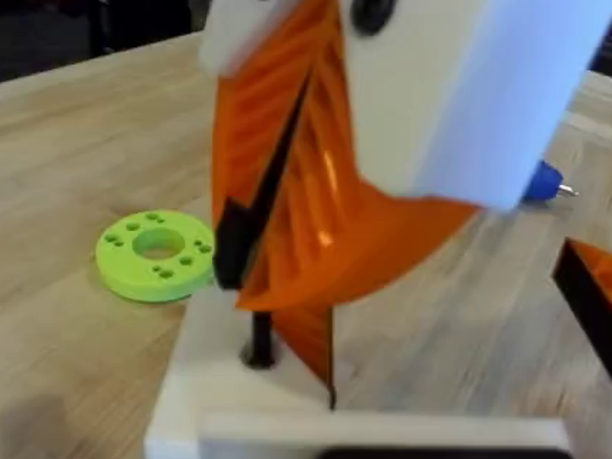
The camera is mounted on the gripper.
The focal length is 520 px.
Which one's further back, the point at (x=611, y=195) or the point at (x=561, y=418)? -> Of the point at (x=611, y=195) and the point at (x=561, y=418), the one with the larger depth is the point at (x=611, y=195).
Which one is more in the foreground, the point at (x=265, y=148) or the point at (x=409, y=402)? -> Weighing the point at (x=265, y=148) against the point at (x=409, y=402) for camera distance, the nearer is the point at (x=265, y=148).
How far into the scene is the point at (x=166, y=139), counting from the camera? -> The depth of the point at (x=166, y=139) is 555 mm.
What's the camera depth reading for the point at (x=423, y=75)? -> The point at (x=423, y=75) sits 91 mm from the camera.
